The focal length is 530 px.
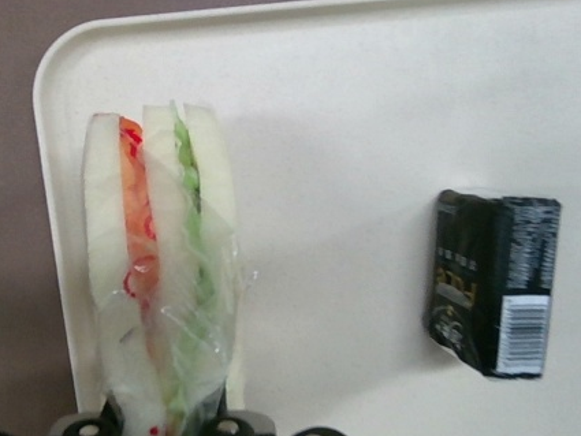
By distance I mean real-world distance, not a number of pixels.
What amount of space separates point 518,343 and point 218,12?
0.186 metres

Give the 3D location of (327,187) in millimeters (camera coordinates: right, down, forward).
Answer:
(17, -14, 255)

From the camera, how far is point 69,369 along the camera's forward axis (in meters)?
0.250

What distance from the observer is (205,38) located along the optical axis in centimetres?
23.7

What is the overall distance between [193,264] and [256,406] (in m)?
0.138

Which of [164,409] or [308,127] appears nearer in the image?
[164,409]

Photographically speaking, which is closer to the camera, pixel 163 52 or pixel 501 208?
pixel 501 208

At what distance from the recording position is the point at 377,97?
0.253m

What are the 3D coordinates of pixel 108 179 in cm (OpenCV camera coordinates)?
(-5.9, -1.2, 16.6)

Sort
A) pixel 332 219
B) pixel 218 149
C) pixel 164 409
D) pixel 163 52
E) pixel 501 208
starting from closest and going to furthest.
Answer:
pixel 164 409 < pixel 218 149 < pixel 501 208 < pixel 163 52 < pixel 332 219

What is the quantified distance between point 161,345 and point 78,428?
2.9 centimetres

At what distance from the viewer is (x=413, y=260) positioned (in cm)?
26.6

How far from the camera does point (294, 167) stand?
0.251 m

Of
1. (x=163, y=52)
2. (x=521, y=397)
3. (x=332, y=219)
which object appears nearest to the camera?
(x=163, y=52)

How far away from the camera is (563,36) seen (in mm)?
262

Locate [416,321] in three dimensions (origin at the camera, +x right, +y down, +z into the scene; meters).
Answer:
(0.062, 0.051, 0.271)

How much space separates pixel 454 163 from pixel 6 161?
0.212 meters

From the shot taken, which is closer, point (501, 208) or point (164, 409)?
point (164, 409)

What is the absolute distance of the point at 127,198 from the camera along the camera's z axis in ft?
0.532

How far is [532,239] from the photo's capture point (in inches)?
8.44

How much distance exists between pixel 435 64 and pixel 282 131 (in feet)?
0.257

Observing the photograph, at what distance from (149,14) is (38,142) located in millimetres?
77

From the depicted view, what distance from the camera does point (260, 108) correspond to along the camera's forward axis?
0.245m
